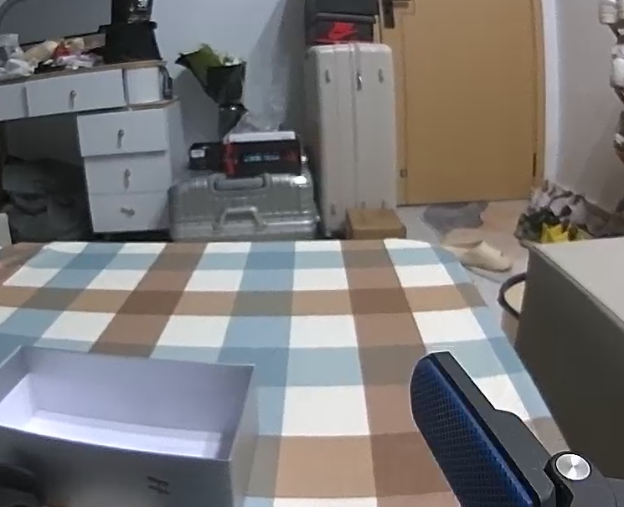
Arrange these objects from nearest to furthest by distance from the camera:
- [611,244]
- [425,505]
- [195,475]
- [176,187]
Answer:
[195,475]
[425,505]
[611,244]
[176,187]

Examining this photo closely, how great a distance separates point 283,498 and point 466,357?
22.0 centimetres

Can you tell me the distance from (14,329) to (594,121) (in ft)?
7.485

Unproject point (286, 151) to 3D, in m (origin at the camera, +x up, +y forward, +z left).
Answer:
(0.316, 1.591, 0.075)

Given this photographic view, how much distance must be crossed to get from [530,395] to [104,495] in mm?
322

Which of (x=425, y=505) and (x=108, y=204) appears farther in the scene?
(x=108, y=204)

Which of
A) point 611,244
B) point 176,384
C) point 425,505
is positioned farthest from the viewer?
point 611,244

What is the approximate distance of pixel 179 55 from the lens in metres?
1.910

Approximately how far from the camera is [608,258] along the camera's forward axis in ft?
1.702

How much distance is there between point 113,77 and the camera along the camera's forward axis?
1637 millimetres

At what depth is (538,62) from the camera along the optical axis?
2226 mm

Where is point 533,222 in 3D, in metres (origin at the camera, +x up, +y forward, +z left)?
(0.098, 1.851, -0.857)

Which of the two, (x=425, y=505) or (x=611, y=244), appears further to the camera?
(x=611, y=244)

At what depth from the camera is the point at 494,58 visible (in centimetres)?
221.4

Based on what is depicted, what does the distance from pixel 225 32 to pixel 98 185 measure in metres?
0.870

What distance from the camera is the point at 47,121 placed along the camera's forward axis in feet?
6.673

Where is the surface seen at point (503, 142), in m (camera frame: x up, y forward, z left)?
(0.509, 2.358, -0.951)

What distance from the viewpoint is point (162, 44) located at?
2.040m

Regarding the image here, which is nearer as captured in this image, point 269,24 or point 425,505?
point 425,505

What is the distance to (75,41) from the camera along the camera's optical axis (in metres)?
1.768

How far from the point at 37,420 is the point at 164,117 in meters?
1.550

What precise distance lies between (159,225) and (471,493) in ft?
6.164

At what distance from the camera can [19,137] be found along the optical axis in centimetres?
205.6
